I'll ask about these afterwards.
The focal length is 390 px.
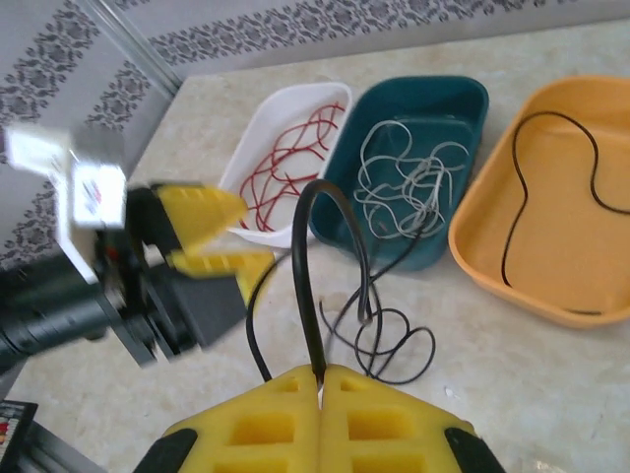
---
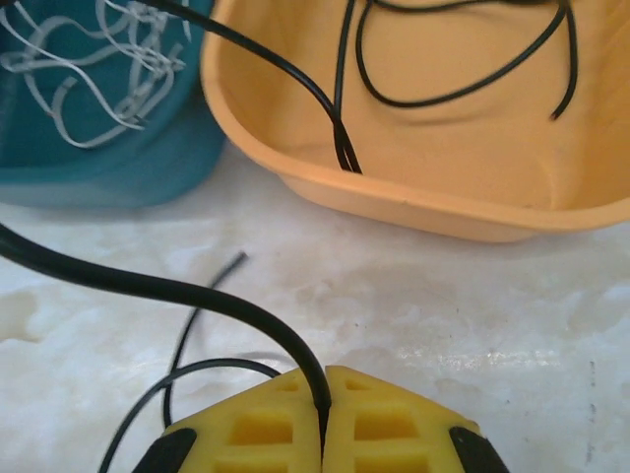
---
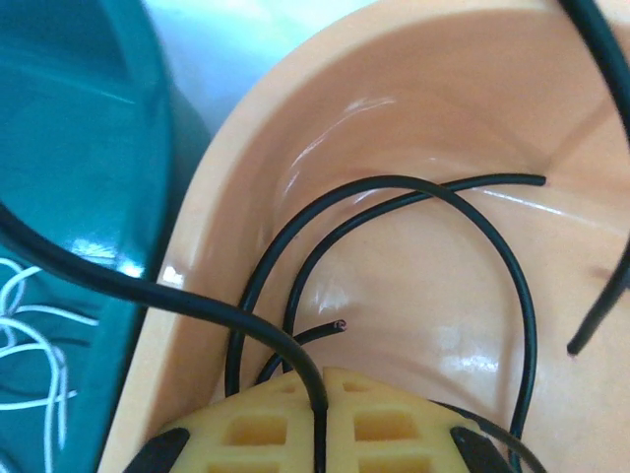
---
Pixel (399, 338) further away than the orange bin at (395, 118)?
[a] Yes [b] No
a
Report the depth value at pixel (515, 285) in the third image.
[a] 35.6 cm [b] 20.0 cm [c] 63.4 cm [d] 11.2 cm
d
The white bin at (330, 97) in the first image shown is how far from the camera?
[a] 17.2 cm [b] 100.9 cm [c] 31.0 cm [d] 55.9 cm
d
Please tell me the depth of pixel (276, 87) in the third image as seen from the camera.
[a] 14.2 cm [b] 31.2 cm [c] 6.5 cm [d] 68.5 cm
c
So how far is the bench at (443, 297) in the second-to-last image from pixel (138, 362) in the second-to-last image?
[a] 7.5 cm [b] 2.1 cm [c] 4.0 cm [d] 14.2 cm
d
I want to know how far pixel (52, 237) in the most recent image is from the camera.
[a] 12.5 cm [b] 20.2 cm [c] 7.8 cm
a
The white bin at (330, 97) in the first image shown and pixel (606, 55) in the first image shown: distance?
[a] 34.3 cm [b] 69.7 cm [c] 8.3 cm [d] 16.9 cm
a
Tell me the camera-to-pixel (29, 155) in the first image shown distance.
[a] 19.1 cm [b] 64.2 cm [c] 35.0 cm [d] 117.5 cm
a
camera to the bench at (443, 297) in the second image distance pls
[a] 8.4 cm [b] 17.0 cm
b
